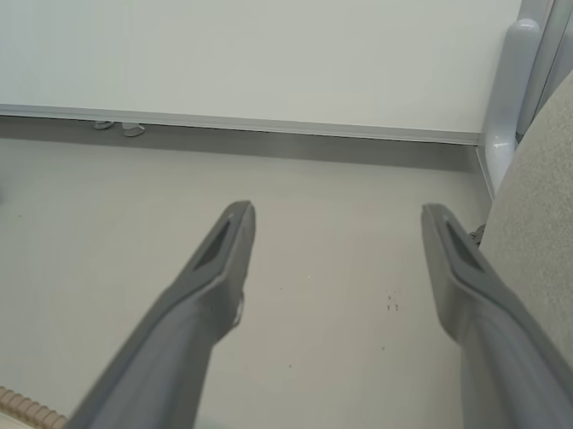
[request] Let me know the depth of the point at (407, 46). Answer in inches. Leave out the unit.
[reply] 19.6
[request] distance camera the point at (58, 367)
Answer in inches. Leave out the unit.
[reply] 17.1
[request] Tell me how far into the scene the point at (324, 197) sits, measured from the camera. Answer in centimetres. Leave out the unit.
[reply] 59.1
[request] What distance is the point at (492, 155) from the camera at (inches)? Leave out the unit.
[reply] 20.3
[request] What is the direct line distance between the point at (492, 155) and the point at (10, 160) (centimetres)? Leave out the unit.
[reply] 74.3
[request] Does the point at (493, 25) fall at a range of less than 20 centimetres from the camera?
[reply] No
